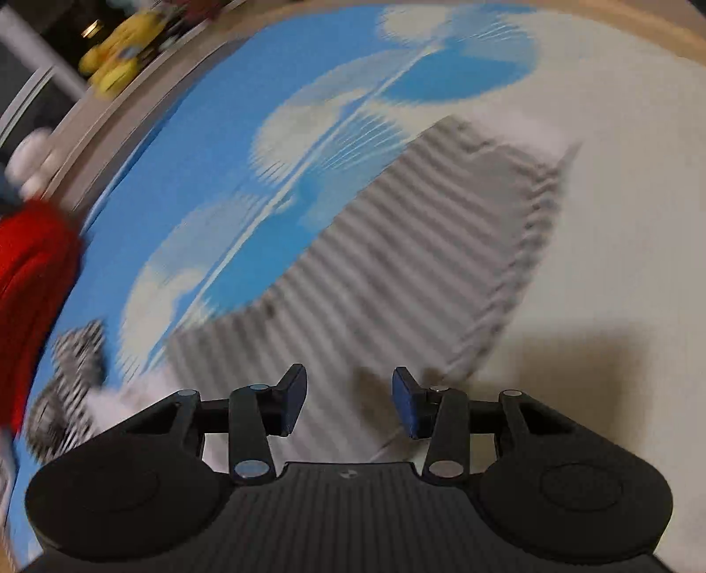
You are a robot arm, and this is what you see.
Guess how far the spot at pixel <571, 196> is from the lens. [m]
0.184 meters.
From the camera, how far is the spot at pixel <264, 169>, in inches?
13.4 inches or so.
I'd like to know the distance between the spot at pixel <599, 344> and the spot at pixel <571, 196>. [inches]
approx 4.1 inches
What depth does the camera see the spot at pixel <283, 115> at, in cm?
Roughly 37.7 centimeters from the viewpoint.
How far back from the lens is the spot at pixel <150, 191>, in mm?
It's 482 millimeters away.
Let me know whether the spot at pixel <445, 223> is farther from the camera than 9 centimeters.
yes
